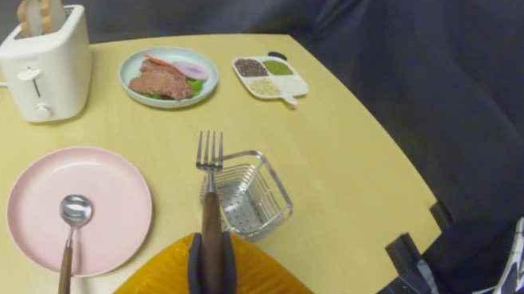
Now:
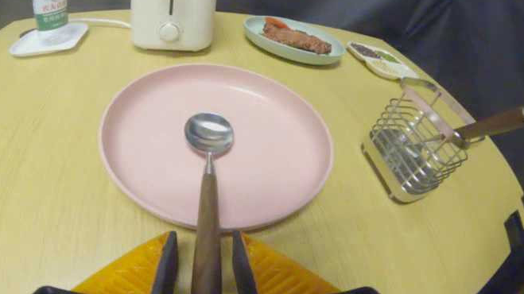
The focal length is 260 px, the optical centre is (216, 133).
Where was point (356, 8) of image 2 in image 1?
[257, 9]
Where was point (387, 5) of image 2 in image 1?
[293, 1]
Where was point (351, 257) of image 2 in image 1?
hidden
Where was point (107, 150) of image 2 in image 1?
[16, 234]
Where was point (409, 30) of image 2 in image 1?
[321, 20]
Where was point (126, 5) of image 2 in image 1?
hidden
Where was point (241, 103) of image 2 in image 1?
[96, 181]
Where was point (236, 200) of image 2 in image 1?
[91, 259]
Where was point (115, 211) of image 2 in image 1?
[32, 267]
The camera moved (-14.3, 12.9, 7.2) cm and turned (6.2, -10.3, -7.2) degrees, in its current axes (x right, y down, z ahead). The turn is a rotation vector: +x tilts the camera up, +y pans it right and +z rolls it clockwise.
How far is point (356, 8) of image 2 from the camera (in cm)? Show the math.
Match in image 1: (257, 9)
Lens distortion: too large to triangulate
Depth ≈ 68.7 cm
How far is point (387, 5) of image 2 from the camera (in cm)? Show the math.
Match in image 1: (293, 1)
Lens distortion: too large to triangulate
Depth ≈ 66.3 cm
